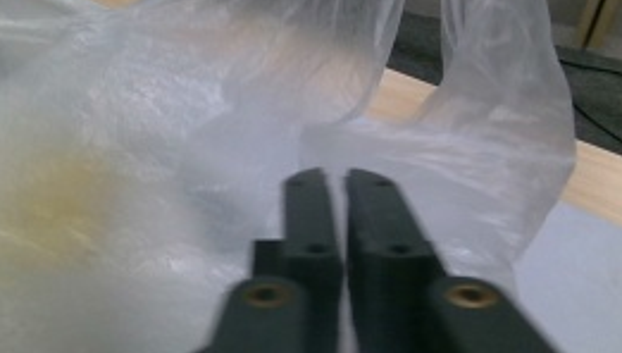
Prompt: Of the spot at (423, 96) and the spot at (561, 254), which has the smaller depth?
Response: The spot at (561, 254)

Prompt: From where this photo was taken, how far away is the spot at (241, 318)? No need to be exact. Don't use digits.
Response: Sixty-two millimetres

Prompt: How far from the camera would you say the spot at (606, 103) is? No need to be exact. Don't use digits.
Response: One thousand two hundred eighty-one millimetres

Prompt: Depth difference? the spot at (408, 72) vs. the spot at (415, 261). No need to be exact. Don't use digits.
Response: One thousand three hundred fifty-seven millimetres

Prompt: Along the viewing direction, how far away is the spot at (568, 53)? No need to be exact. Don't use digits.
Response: One thousand four hundred five millimetres

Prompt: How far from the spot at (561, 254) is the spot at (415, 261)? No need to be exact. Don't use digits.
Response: Two hundred twenty-two millimetres

